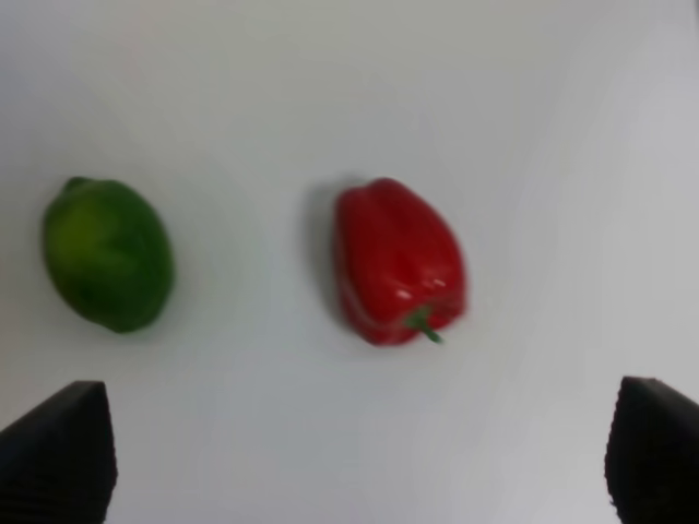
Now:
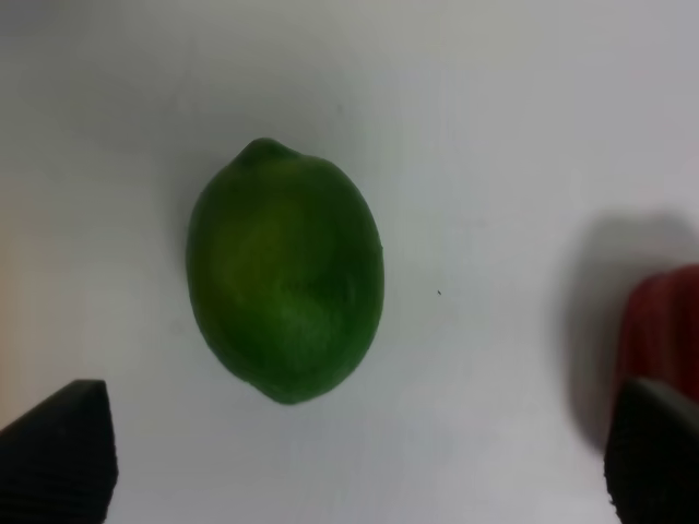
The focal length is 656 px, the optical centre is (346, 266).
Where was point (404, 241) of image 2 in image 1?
[204, 240]
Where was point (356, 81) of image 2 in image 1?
[157, 156]
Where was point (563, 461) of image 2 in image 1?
[332, 352]
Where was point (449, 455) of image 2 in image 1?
[260, 365]
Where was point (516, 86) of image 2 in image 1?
[251, 141]
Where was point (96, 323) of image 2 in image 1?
[17, 332]
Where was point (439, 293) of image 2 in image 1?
[232, 266]
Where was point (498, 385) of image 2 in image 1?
[281, 314]
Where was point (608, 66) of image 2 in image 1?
[301, 119]
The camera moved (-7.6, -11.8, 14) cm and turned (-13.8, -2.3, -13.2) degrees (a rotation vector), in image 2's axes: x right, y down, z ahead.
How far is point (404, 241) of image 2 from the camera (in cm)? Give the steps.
In image 1: (204, 240)
Lens distortion: small
Corrected for the turn = (204, 240) rotated by (13.8, 2.3, 13.2) degrees = (254, 49)
Shift in y = 49 - 241 = -192 px
Pixels from centre = 49 - 266 = -217 px
Depth = (focal length × move down - pixels from centre × move ahead) / shift = (656 × (-11.8) - (-217) × 14) / (-192) = (-7740.8 - (-3038)) / (-192) = -4702.8 / (-192) = 24.5 cm
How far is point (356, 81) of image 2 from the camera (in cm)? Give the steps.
In image 1: (157, 156)
Lens distortion: small
Corrected for the turn = (157, 156) rotated by (13.8, 2.3, 13.2) degrees = (222, -55)
Shift in y = -55 - 81 = -136 px
Pixels from centre = -55 - 266 = -321 px
Depth = (focal length × move down - pixels from centre × move ahead) / shift = (656 × (-11.8) - (-321) × 14) / (-136) = (-7740.8 - (-4494)) / (-136) = -3246.8 / (-136) = 23.9 cm
